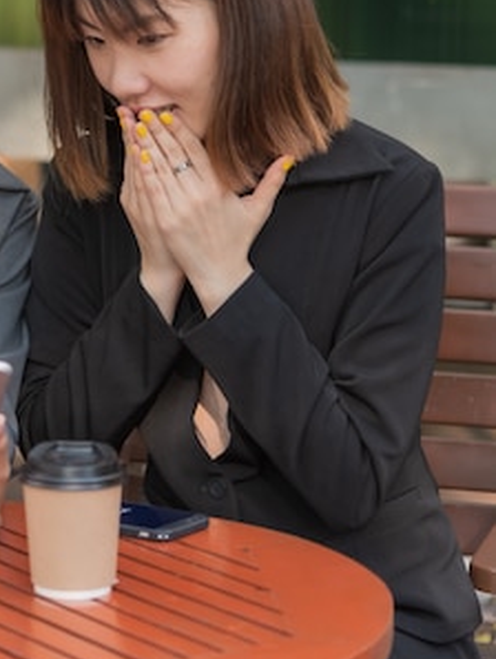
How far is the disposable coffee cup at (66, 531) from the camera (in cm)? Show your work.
Edges: (72, 441), (72, 602)
Actual size across the line of sight ≈ 16.5 cm
Apparent size = 602 − 441 = 161 px
Focal length ≈ 2270 px
Depth = focal length × actual size ÷ apparent size = 2270 × 16.5 ÷ 161 = 232.6 cm
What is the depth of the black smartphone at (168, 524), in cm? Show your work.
Edges: (120, 513), (206, 528)
Actual size across the line of sight ≈ 10.2 cm
Apparent size = √((206 − 120)² + (528 − 513)²) = 87 px
Depth = focal length × actual size ÷ apparent size = 2270 × 10.2 ÷ 87 = 266.1 cm
